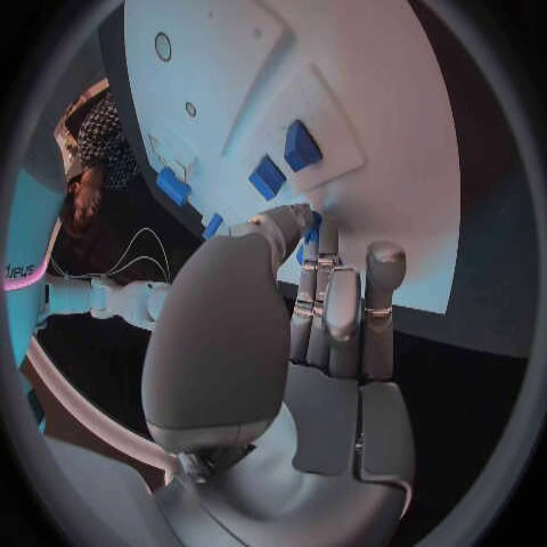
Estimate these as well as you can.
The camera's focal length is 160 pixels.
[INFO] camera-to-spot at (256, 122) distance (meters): 0.086
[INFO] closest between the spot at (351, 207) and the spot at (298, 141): spot at (298, 141)
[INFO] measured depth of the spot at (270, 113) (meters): 0.073
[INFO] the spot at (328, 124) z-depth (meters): 0.063
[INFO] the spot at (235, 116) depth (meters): 0.083
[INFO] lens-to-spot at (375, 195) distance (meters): 0.084
